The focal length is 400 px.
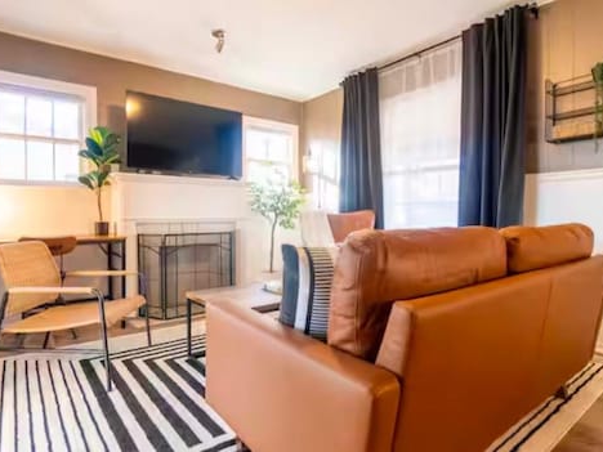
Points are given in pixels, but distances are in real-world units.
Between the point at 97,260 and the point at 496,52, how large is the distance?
12.5ft

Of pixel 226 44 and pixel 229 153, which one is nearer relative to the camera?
pixel 226 44

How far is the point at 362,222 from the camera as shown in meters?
4.09

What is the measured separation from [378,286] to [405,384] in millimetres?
244

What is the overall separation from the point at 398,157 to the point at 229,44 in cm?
197

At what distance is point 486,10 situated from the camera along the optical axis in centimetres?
316

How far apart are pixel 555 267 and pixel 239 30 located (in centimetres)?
291

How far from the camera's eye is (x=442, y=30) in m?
3.45

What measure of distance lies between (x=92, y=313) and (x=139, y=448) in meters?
1.02

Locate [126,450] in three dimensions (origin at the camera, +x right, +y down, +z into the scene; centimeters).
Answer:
(-68, 87, 149)

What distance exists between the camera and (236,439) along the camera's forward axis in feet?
5.16

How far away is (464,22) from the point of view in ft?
10.9

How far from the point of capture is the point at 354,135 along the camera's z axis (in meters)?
4.39

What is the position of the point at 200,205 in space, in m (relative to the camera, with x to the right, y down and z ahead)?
(-1.04, -0.21, 3.99)

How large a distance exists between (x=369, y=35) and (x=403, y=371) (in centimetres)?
327

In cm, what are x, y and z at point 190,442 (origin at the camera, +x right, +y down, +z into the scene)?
(-45, 87, 156)

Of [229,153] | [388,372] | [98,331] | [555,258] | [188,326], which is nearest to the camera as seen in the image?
[388,372]

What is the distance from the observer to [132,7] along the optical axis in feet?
9.48

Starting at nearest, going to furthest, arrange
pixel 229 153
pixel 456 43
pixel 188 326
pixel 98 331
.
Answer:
pixel 188 326, pixel 98 331, pixel 456 43, pixel 229 153

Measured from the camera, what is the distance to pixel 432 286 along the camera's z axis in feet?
3.82

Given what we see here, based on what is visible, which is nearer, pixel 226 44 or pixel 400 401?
pixel 400 401

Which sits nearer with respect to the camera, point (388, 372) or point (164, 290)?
point (388, 372)

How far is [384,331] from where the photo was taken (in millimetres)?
1075
